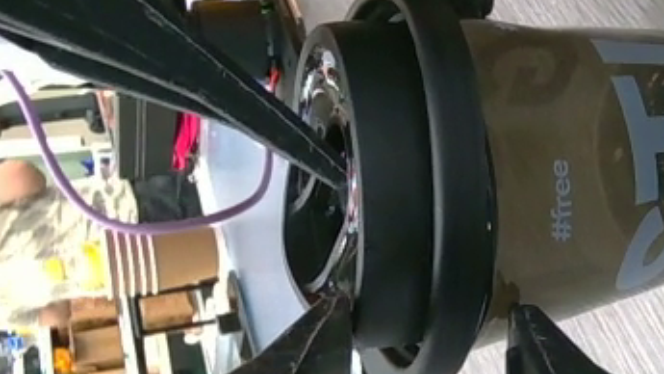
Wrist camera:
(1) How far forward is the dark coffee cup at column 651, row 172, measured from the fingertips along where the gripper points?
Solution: Around 2.8 cm to go.
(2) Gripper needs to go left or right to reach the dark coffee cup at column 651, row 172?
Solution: The dark coffee cup at column 651, row 172? right.
